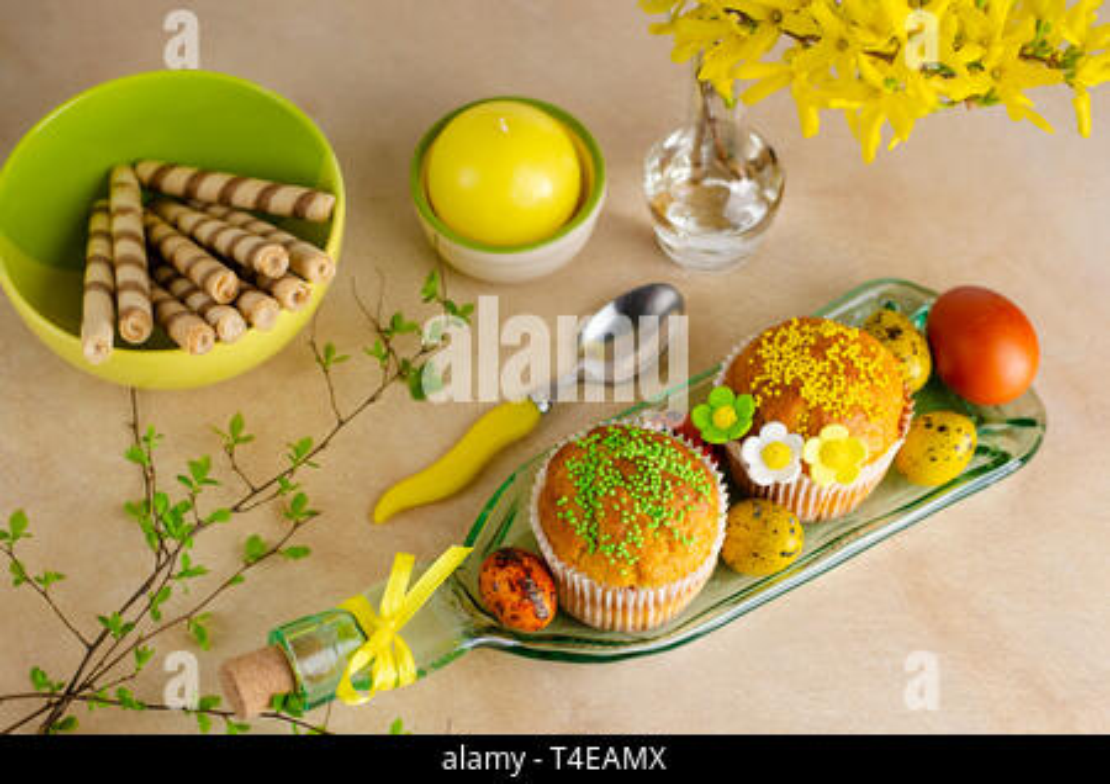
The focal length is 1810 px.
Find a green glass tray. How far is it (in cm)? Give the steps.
Pixel: (726, 585)
Edges: (415, 649), (1037, 398)
Apparent size = sqrt((1037 - 415)**2 + (649 - 398)**2) = 671 px
True size ~ 23.1 cm
Depth = focal length * true size / apparent size = 1810 * 23.1 / 671 = 62.3 cm
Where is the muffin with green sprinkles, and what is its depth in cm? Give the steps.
Pixel: (627, 523)
Edges: (627, 422), (630, 629)
Apparent size = sqrt((630 - 627)**2 + (629 - 422)**2) = 207 px
True size ~ 6.8 cm
Depth = focal length * true size / apparent size = 1810 * 6.8 / 207 = 59.5 cm
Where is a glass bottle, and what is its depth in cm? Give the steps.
Pixel: (711, 186)
Edges: (699, 62), (709, 267)
Apparent size = sqrt((709 - 699)**2 + (267 - 62)**2) = 205 px
True size ~ 7.8 cm
Depth = focal length * true size / apparent size = 1810 * 7.8 / 205 = 68.9 cm
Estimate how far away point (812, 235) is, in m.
0.71
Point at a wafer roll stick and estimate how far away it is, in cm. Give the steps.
Pixel: (235, 191)
Edges: (136, 171), (334, 208)
Apparent size = sqrt((334 - 136)**2 + (208 - 171)**2) = 201 px
True size ~ 7.2 cm
Depth = focal length * true size / apparent size = 1810 * 7.2 / 201 = 64.8 cm
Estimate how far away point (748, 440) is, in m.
0.61
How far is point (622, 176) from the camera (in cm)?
72.0
